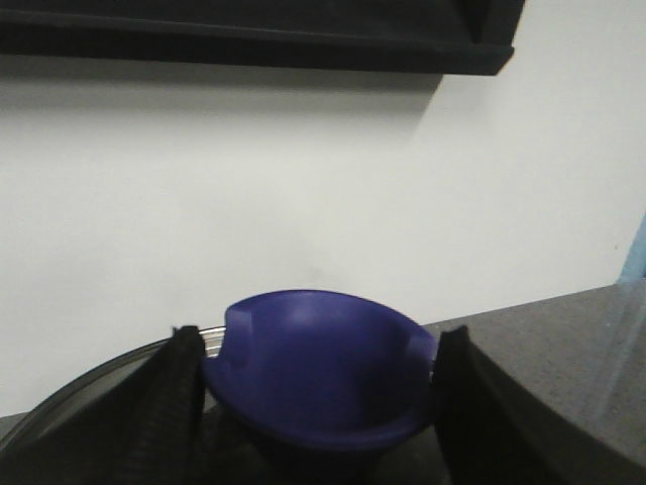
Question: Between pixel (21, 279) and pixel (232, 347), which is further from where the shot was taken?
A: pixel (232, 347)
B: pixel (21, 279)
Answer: B

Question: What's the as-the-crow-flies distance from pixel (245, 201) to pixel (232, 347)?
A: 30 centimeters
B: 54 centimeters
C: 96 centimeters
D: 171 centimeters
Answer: A

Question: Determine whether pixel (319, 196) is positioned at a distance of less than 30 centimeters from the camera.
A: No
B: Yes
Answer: A

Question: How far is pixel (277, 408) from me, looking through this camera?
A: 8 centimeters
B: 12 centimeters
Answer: B

